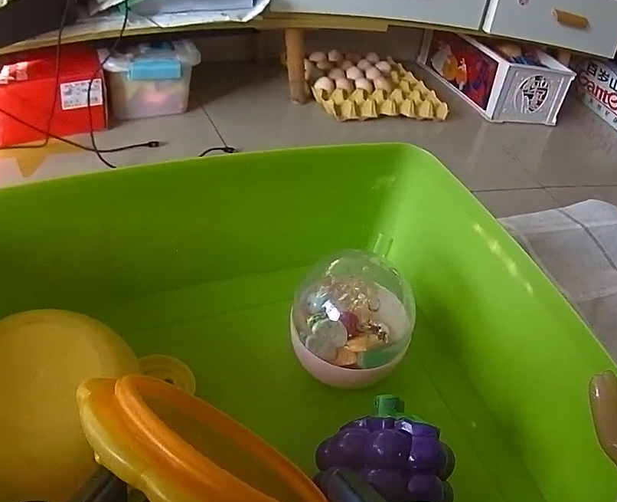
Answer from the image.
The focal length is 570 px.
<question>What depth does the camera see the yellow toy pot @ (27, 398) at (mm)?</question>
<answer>157</answer>
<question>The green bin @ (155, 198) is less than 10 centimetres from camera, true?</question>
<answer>Nope</answer>
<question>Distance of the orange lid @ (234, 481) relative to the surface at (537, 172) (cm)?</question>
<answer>118.6</answer>
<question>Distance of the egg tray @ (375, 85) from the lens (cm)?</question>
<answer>119.3</answer>
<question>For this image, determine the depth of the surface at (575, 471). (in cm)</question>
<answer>19.1</answer>
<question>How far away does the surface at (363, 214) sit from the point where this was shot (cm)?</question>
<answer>27.5</answer>
